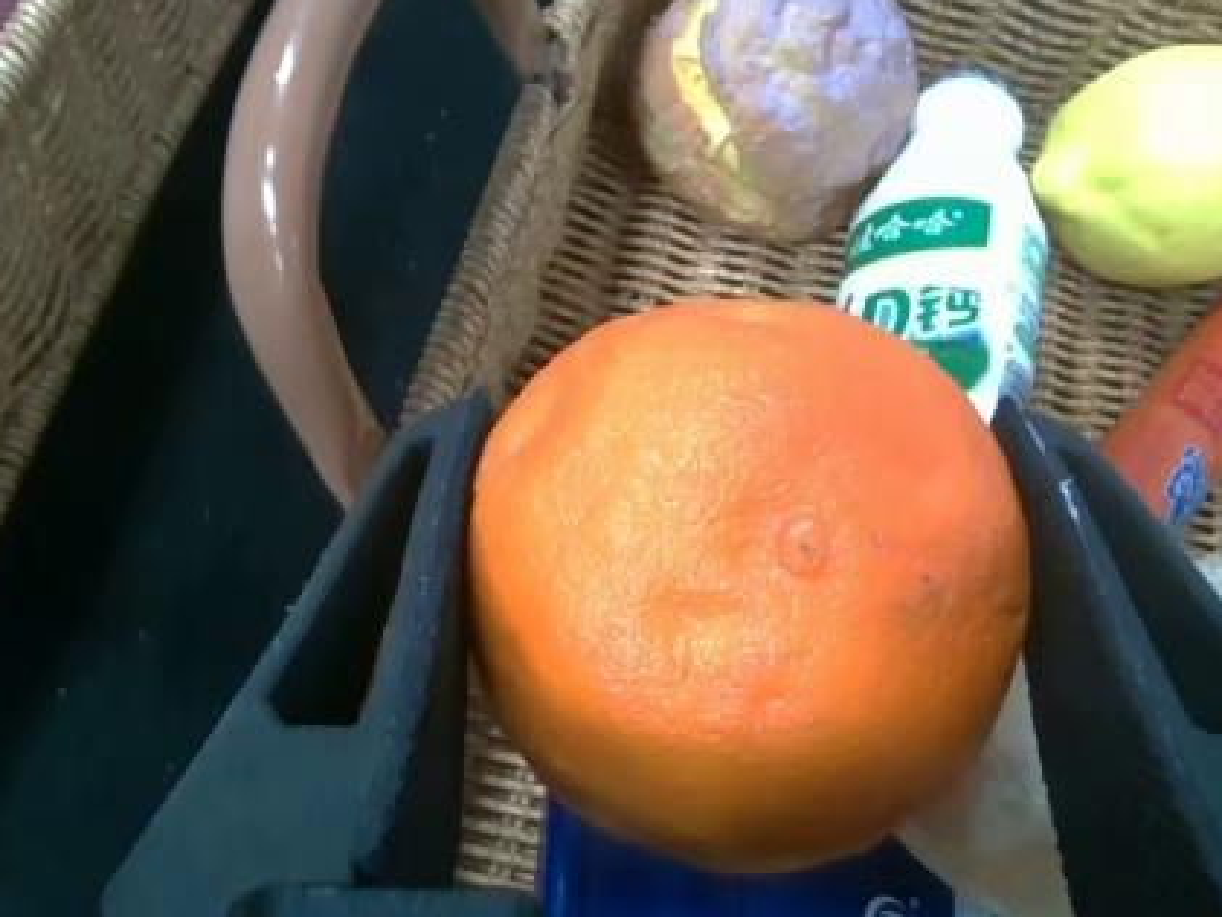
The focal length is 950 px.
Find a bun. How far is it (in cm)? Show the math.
Position in the image: (782, 76)
Endpoints: (674, 4), (882, 167)
Apparent span = √((882 − 674)² + (167 − 4)²) = 264 px
Actual span ≈ 7.1 cm
Depth = focal length × actual span ÷ apparent span = 950 × 7.1 ÷ 264 = 25.5 cm
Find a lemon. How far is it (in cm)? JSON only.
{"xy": [1188, 158], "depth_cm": 24.4}
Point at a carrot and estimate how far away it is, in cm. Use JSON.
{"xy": [1211, 396], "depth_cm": 25.4}
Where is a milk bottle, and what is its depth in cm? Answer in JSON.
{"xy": [941, 236], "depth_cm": 23.0}
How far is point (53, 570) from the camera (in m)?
0.218
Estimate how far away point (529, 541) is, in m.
0.102
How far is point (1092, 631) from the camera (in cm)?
9.6
